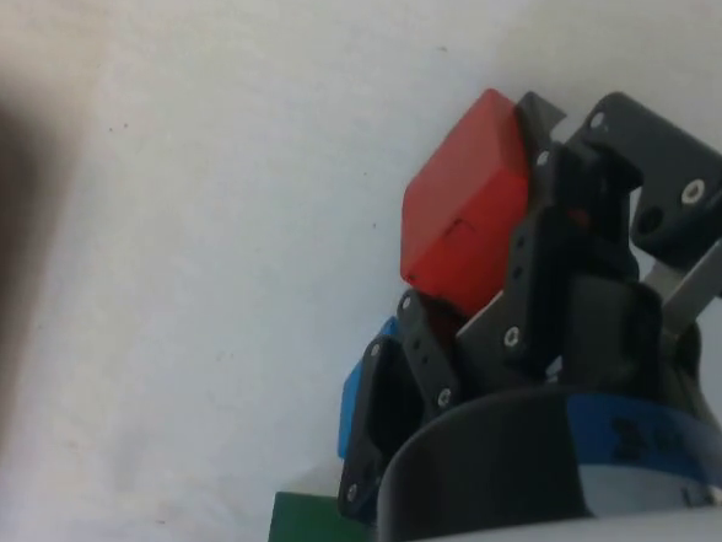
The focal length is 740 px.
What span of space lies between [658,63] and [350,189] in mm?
129

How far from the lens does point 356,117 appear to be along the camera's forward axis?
300 millimetres

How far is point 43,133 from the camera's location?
30.7 centimetres

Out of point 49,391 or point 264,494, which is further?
point 264,494

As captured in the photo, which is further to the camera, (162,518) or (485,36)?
(162,518)

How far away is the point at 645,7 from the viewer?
0.28m

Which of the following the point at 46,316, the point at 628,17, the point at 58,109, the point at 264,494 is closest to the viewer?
the point at 628,17

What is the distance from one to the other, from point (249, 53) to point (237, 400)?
173 millimetres

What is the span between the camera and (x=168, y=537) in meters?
0.43

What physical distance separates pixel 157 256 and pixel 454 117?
0.14m

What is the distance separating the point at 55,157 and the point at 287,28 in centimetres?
11.1

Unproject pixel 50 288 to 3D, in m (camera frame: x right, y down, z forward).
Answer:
(-0.141, 0.008, 0.346)

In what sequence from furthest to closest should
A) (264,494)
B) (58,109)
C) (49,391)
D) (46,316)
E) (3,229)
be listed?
(264,494), (49,391), (46,316), (3,229), (58,109)

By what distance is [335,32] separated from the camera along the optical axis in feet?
0.93

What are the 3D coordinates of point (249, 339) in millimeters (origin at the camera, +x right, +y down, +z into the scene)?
(-53, 33, 357)

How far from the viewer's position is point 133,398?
1.240 ft

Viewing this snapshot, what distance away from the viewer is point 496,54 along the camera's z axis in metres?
0.29

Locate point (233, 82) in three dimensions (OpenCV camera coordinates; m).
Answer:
(-0.049, -0.073, 0.295)

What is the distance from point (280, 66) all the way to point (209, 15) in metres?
0.03

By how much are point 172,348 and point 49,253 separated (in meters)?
0.07

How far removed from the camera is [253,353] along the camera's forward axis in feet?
1.19

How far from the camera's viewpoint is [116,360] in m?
0.37

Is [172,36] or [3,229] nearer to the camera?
[172,36]
